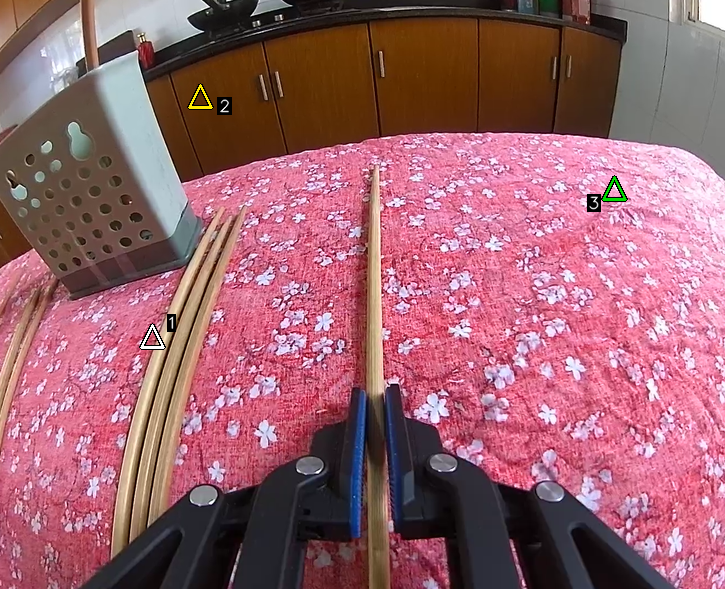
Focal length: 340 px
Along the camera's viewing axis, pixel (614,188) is 22.7cm out.
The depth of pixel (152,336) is 16.7cm.
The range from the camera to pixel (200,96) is 105.0cm.
